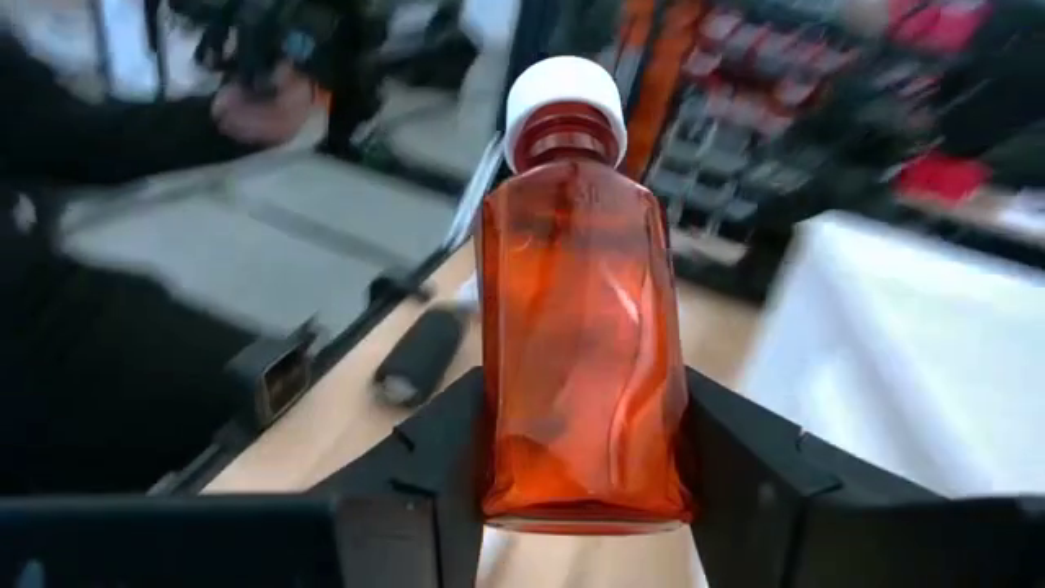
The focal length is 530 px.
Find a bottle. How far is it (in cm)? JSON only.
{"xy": [582, 351], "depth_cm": 8.5}
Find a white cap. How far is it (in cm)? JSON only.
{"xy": [564, 79], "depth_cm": 11.6}
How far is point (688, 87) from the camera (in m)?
2.139
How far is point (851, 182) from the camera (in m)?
0.460
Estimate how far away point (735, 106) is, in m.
2.053
